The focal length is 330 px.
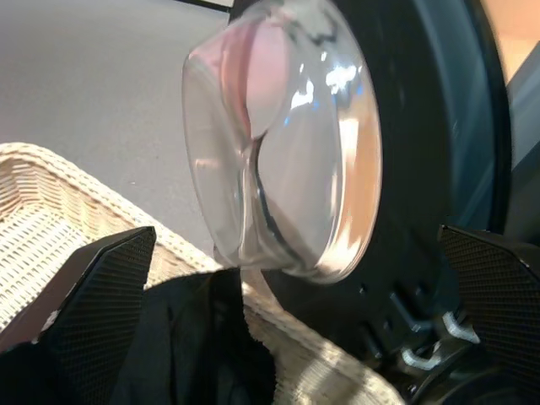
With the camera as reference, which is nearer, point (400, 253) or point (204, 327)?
point (400, 253)

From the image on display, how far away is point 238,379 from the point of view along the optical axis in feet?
0.892

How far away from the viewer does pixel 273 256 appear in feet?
0.869

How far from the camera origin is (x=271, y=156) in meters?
0.245

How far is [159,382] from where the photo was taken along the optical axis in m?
0.246

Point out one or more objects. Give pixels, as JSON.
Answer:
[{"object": "glass door", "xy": [283, 139]}]

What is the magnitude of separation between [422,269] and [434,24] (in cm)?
12.8

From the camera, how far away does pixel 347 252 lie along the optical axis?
0.222 meters

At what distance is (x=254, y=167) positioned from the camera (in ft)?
0.851

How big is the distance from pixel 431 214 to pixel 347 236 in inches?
2.23

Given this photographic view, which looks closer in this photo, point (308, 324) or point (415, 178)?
point (415, 178)

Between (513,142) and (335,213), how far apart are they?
0.340 ft

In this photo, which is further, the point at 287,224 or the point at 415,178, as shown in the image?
the point at 287,224

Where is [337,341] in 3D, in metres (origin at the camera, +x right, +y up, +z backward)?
(0.055, -0.111, -0.262)

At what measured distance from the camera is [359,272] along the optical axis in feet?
0.735

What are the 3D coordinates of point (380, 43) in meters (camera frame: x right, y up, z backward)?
(0.060, 0.086, -0.178)

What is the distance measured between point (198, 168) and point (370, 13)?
201 mm

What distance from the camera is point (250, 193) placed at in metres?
0.263
